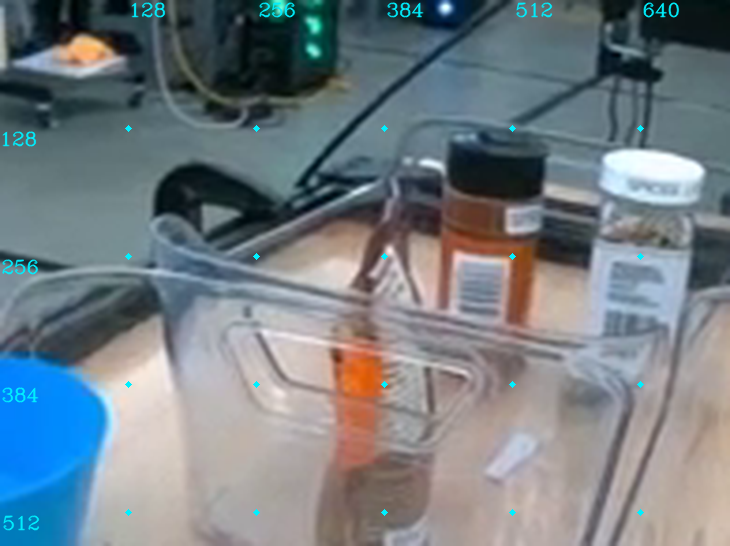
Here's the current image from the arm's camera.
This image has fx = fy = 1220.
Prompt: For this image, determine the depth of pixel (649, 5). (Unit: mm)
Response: 1089 millimeters

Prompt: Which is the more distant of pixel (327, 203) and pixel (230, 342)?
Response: pixel (327, 203)

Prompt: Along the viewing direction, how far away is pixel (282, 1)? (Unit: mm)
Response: 4043 millimeters

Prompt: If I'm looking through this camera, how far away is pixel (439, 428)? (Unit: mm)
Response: 388 millimeters

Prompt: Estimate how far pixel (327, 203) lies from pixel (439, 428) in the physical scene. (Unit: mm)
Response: 396 millimeters

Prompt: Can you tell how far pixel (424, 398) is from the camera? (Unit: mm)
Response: 387 millimeters

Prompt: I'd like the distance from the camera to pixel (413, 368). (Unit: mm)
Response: 384 millimeters

